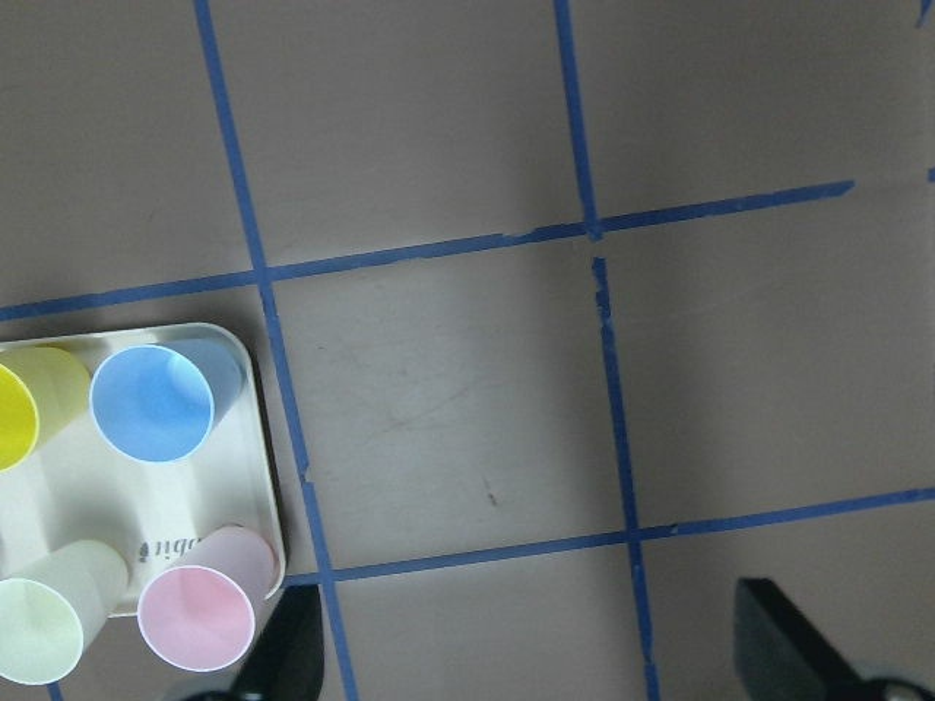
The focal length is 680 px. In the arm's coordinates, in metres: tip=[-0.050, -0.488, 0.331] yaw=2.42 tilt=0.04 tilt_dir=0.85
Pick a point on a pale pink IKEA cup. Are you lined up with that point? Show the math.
Pale pink IKEA cup: at (196, 614)
Going straight down, the gripper lands at: (491, 362)
Gap right in the picture ~ -0.221 m
Gap up in the picture ~ -0.177 m
Picture right, in the arm's axes = (cos(yaw), sin(yaw)) = (cos(2.42), sin(2.42)) = (-0.751, 0.661)
Picture up, in the arm's axes = (-sin(yaw), cos(yaw)) = (-0.661, -0.751)
Move = gap right * picture right + gap up * picture up = -0.221 * (-0.751, 0.661) + (-0.177) * (-0.661, -0.751) = (0.283, -0.013) m
New position = tip + move = (-0.050, -0.488) + (0.283, -0.013) = (0.233, -0.501) m
Distance to move = sqrt(0.283**2 + (-0.013)**2) = 0.283 m
Lined up (within 0.02 m)? 0.283 >= 0.02, so no
